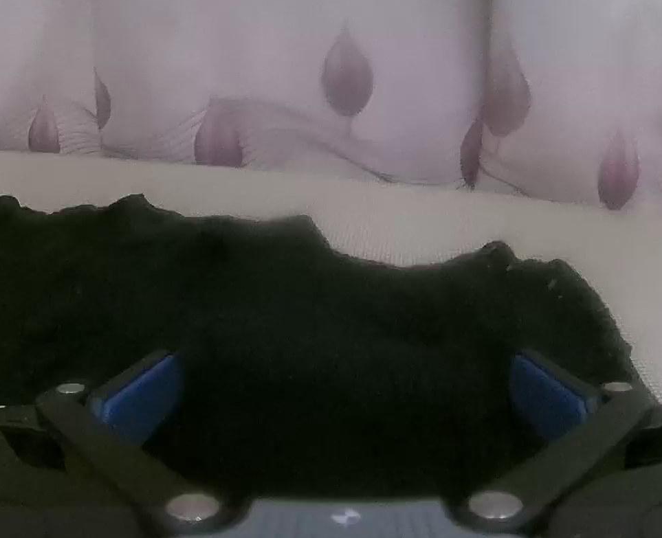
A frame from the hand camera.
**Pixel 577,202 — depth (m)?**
0.496

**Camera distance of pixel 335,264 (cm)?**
26.6

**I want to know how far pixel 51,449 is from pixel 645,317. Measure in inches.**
13.2

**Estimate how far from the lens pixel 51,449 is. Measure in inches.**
3.0

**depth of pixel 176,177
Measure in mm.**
498

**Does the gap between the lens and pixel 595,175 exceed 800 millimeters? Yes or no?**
No

